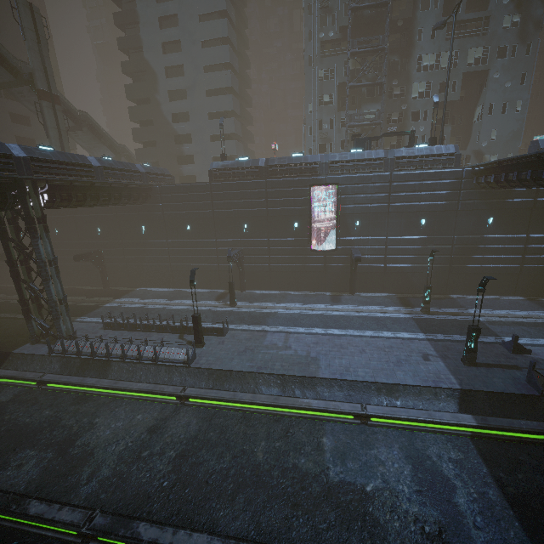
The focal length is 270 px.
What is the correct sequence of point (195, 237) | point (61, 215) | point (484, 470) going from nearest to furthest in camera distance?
point (484, 470) < point (195, 237) < point (61, 215)

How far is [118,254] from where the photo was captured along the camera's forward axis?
33125 millimetres

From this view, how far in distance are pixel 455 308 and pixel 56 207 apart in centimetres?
3395

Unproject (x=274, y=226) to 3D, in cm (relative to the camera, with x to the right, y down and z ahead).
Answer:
(32, -483, 2888)

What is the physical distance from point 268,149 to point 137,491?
72.6 metres

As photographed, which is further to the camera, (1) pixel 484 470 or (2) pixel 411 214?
(2) pixel 411 214

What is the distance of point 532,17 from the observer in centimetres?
3108

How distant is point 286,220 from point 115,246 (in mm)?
21158

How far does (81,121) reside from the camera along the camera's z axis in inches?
1396

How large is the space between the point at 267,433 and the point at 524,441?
11803 mm

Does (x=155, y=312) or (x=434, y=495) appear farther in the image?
(x=155, y=312)

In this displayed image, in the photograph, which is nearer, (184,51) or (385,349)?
(385,349)

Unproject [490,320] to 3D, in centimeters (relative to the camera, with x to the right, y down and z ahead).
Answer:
(1736, 389, 2166)

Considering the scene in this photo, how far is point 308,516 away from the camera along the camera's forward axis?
9.97 meters

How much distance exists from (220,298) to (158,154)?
2878cm

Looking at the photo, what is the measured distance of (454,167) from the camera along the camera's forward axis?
2452cm

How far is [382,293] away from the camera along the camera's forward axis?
2847 cm

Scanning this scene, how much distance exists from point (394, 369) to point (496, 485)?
6315 mm

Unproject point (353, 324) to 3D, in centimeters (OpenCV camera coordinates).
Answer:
(659, 425, 2209)

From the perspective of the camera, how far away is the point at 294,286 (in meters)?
30.3

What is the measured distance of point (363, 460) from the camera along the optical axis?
39.3 ft

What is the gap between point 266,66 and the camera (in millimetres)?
65188

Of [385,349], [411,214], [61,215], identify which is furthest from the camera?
[61,215]
